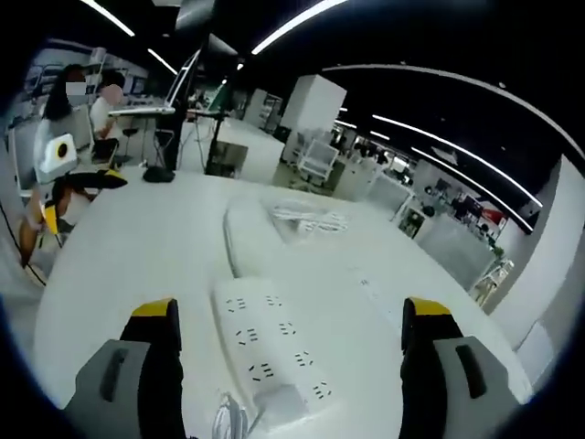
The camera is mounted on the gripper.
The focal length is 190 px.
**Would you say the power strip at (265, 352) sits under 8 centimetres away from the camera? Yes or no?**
No

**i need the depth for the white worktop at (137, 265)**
The camera is 22.1 centimetres from the white worktop at (137, 265).

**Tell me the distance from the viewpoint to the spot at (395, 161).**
It's roughly 415.2 centimetres from the lens.

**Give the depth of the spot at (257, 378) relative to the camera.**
Its depth is about 14.1 centimetres.

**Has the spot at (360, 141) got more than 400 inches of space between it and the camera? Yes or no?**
No

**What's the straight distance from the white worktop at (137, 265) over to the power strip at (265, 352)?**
I'd say 22.7 centimetres.

